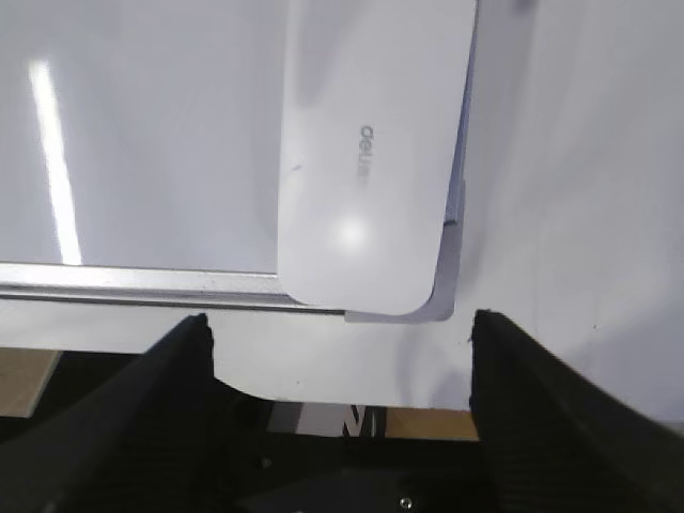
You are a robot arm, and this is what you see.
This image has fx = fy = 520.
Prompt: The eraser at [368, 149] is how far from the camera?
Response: Approximately 7.1 inches

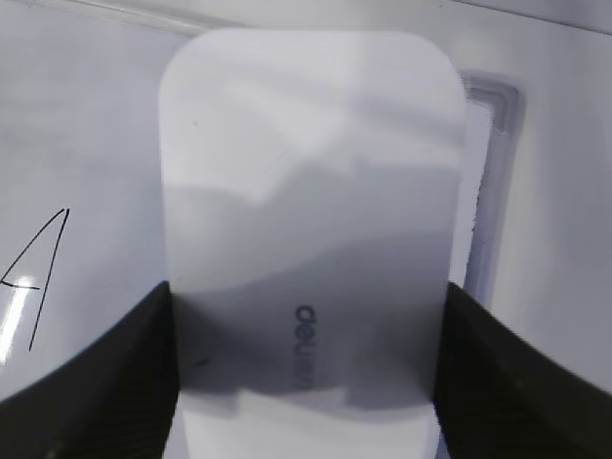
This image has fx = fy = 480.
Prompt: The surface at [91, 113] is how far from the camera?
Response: Approximately 16.5 inches

